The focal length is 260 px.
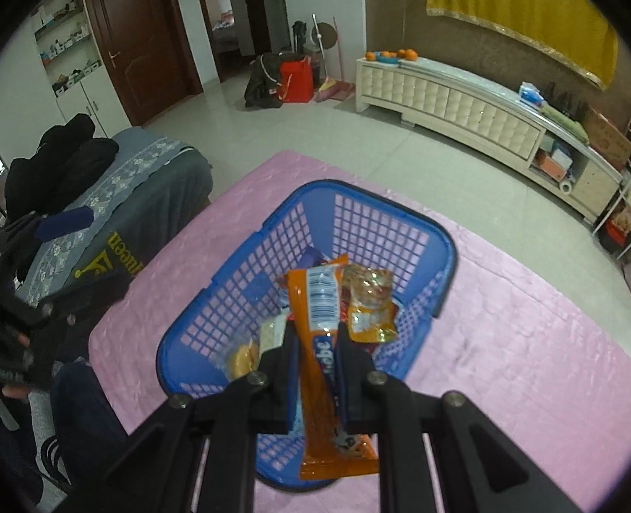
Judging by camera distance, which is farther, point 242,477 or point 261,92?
point 261,92

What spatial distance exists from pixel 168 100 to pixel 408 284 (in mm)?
2971

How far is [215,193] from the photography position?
116.7 centimetres

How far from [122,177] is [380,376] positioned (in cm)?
82.7

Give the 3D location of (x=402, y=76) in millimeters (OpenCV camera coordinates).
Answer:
(486, -1020, 1125)

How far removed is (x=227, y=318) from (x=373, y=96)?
63.06 inches

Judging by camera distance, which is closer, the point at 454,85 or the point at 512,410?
the point at 512,410

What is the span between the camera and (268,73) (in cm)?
142.0

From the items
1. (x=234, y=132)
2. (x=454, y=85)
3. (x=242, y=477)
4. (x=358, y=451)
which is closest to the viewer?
(x=242, y=477)

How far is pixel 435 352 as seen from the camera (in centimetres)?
28.2

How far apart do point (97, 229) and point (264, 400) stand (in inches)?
27.44

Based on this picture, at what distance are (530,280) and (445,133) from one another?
49.51 inches

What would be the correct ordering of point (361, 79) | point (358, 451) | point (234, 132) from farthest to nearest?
point (234, 132)
point (361, 79)
point (358, 451)

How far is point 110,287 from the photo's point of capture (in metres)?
0.095

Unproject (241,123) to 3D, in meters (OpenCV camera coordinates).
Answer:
(-0.510, -0.924, 1.560)

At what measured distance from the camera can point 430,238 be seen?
0.779ft

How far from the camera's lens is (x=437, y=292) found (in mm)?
194

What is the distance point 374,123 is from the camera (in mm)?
1407

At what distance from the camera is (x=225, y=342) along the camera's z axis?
253mm

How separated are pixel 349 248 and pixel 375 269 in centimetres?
4.4

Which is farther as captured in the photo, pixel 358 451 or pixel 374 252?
pixel 374 252

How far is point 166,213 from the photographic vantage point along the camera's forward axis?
0.612 m

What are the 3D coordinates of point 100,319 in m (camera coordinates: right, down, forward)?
(-0.394, 0.113, 0.337)
